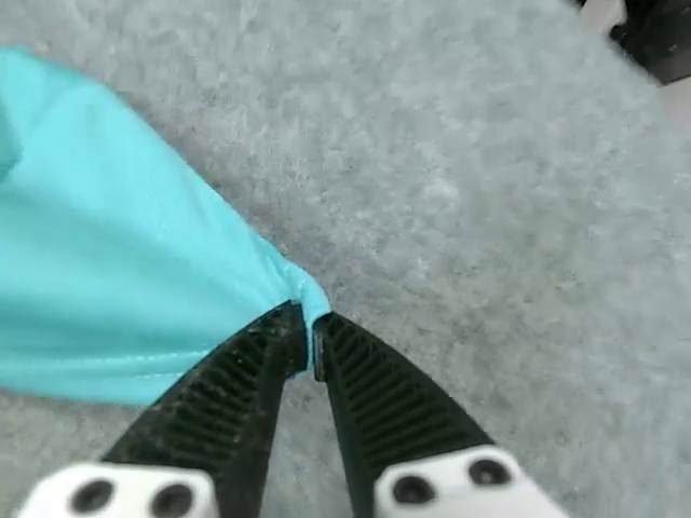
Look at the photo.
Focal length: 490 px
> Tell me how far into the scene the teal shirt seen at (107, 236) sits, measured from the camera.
approximately 140 mm
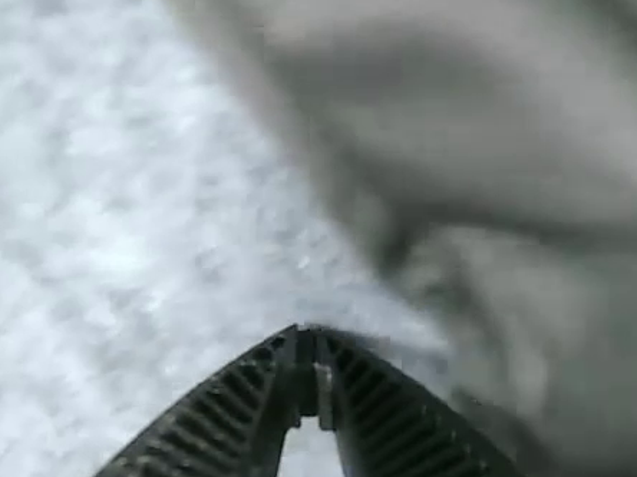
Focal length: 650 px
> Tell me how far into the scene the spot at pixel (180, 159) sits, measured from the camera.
approximately 113 mm
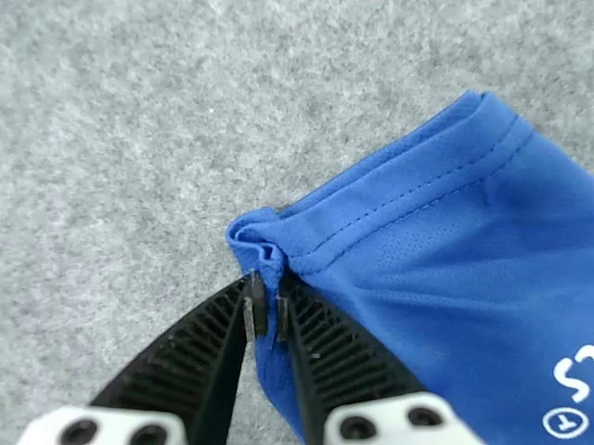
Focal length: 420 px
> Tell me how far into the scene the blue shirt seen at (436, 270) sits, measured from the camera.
approximately 126 mm
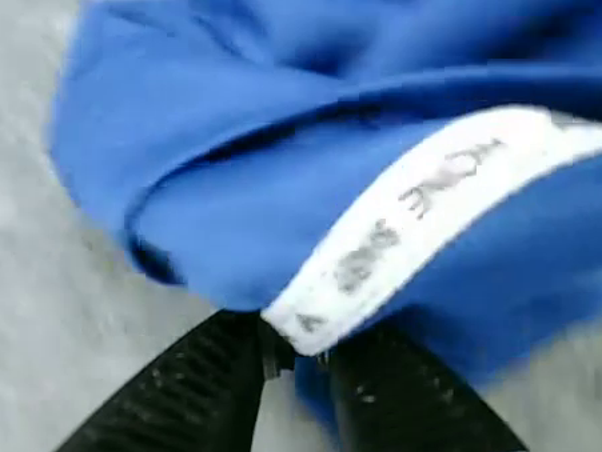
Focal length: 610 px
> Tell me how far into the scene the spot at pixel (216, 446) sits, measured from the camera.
approximately 87 mm
